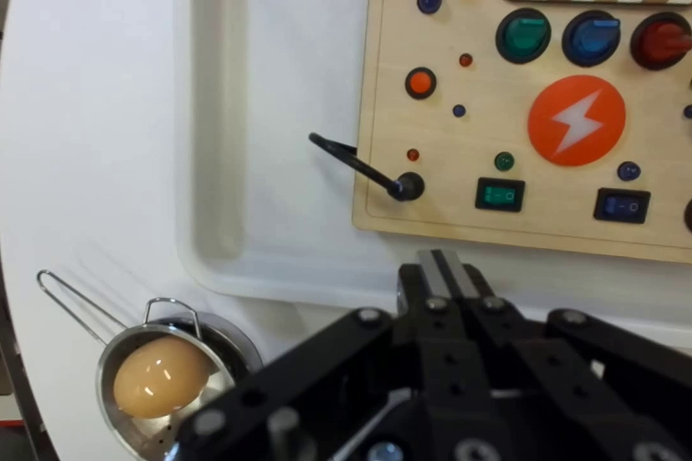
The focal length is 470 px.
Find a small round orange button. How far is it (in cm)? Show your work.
Location: (420, 84)
Opposite edges: (420, 67), (420, 98)
Size in pixels = 98 - 67 = 31 px
Actual size ≈ 1.4 cm
Distance = focal length × actual size / size in pixels = 470 × 1.4 / 31 = 21.2 cm
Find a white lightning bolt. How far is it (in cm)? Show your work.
Location: (570, 117)
Opposite edges: (569, 106), (586, 136)
Size in pixels = √((586 - 569)² + (136 - 106)²) = 34 px
Actual size ≈ 1.5 cm
Distance = focal length × actual size / size in pixels = 470 × 1.5 / 34 = 20.7 cm
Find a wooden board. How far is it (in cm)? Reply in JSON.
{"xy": [414, 39], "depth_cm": 21.6}
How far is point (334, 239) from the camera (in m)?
0.276
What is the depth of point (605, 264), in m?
0.243
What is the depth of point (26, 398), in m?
0.431
